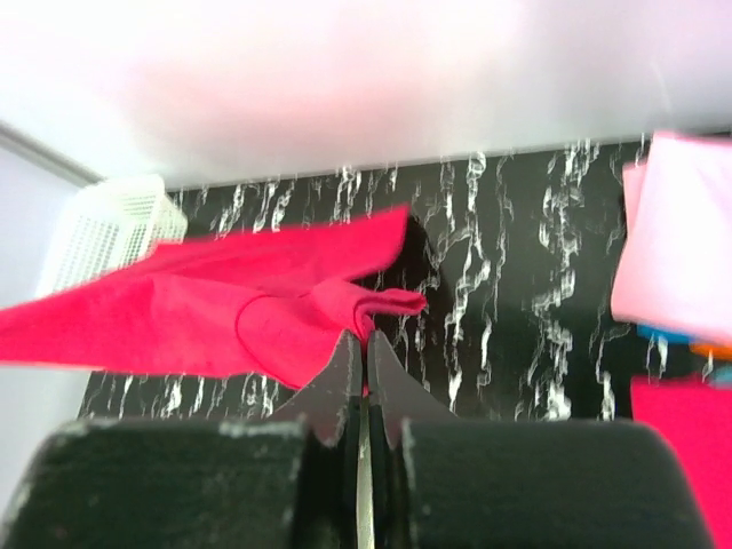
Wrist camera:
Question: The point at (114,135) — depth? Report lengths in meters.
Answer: 0.752 meters.

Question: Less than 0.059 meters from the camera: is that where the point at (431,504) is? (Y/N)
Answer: Y.

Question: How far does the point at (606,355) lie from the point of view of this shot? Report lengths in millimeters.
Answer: 522 millimeters.

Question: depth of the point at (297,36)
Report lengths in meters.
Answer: 0.496 meters.

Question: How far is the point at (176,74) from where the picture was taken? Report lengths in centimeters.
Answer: 58.3 centimeters.

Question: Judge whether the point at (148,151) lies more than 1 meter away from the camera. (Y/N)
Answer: N.

